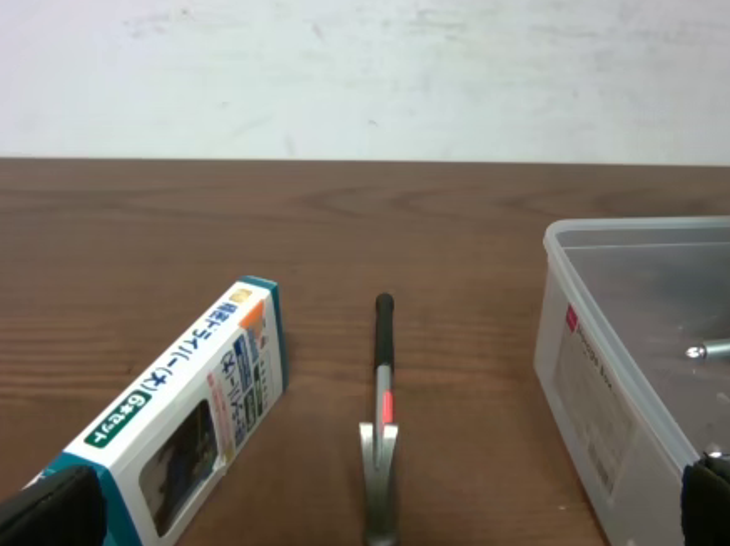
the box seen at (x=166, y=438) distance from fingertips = 15.9 cm.
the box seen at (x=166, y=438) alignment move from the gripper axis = Left by 9.9 cm; down by 7.5 cm.
